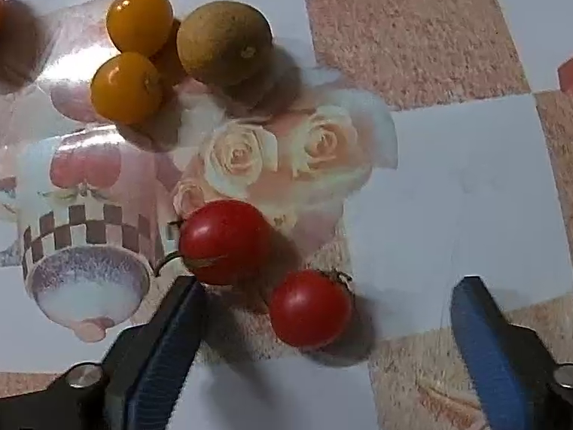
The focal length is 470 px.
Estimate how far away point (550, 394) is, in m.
0.070
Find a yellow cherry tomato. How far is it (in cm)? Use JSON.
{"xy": [137, 16], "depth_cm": 12.6}
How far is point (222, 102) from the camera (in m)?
0.137
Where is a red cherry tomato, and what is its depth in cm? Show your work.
Position in the image: (309, 306)
Edge pixels: (269, 309), (352, 309)
Size in pixels = 352 - 269 = 83 px
Real size ≈ 2.0 cm
Distance = focal length × real size / size in pixels = 470 × 2.0 / 83 = 11.3 cm
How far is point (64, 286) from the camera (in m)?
0.123
